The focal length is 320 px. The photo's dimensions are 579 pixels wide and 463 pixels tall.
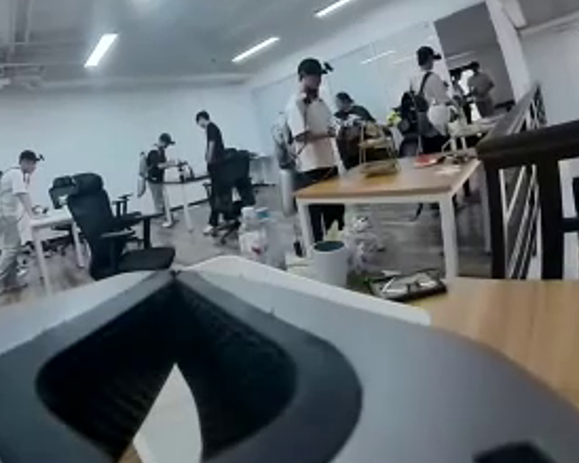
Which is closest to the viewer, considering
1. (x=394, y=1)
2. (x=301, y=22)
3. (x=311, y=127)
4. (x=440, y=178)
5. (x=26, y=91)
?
(x=440, y=178)

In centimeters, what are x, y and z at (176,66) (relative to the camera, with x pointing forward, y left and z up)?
(495.3, 192.5, 290.6)

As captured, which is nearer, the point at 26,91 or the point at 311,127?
the point at 311,127

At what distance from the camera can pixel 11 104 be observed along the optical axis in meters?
3.50

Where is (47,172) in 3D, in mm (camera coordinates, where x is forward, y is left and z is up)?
(4050, 3736, 706)

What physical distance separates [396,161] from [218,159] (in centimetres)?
217.2

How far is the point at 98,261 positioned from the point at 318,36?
536.2cm

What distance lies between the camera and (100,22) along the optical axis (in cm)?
347.0

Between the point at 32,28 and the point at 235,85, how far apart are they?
3.83 metres

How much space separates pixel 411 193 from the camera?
5.394 feet

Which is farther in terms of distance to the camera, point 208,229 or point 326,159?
point 208,229

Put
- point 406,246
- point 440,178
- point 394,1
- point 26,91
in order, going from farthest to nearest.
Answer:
point 394,1 → point 26,91 → point 406,246 → point 440,178

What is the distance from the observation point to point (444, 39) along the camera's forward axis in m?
4.22

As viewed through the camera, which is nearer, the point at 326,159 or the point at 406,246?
the point at 326,159

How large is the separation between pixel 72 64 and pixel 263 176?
389.5cm

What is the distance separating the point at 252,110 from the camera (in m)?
5.92

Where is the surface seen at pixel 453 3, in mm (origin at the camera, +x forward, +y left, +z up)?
(3937, -2639, 2977)

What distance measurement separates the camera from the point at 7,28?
8.046 ft

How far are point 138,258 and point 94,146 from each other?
335.4 cm

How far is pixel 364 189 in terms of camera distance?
186.1cm

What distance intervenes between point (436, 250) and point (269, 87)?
4.53 metres

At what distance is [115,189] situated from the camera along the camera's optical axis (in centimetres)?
470.2

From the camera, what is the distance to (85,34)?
3639mm
